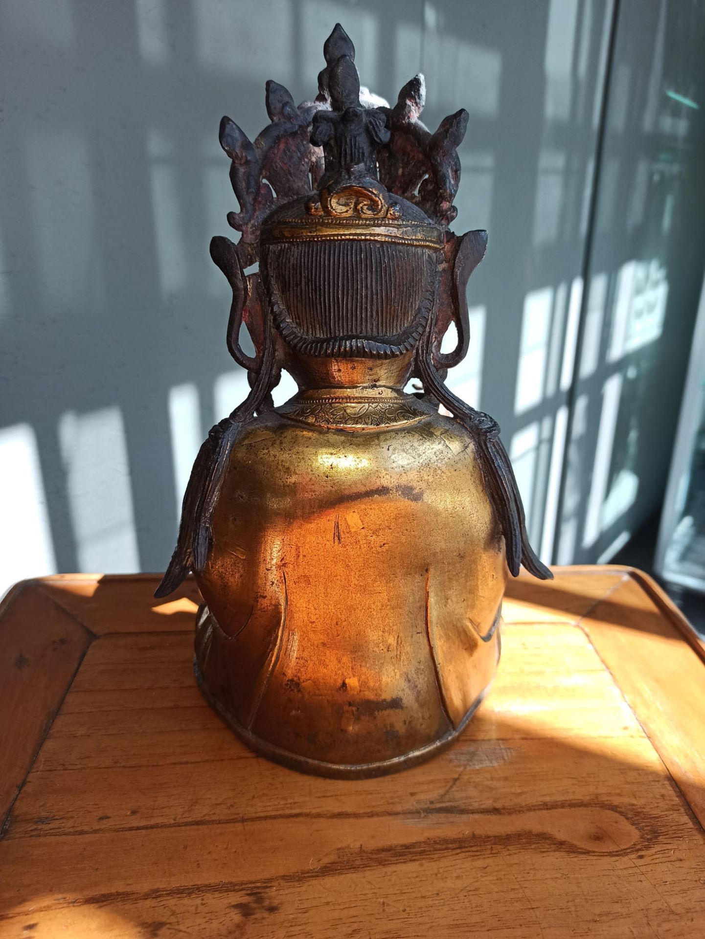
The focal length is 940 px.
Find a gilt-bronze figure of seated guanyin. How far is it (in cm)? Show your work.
Pixel: (355, 455)
Edges: (338, 26), (349, 770)
Size in the image = sqrt((349 - 338)^2 + (770 - 26)^2) = 744 px
True size ≈ 32.0 cm
Depth = focal length * true size / size in the image = 940 * 32.0 / 744 = 40.4 cm
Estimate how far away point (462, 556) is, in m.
0.404
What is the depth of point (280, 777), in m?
0.414
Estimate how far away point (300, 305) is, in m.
0.399
